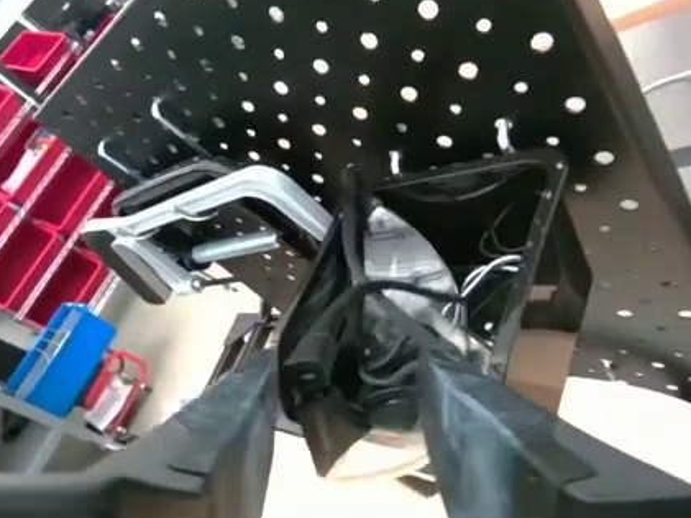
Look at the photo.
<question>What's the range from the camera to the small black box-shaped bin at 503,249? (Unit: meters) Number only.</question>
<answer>0.230</answer>
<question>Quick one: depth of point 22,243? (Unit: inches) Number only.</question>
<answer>125.5</answer>
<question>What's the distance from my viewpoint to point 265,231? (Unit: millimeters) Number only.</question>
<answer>310</answer>
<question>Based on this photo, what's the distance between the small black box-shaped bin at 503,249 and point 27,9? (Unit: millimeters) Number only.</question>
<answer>5011</answer>
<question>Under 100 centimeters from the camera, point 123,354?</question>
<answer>no</answer>
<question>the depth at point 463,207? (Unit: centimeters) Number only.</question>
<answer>21.8</answer>
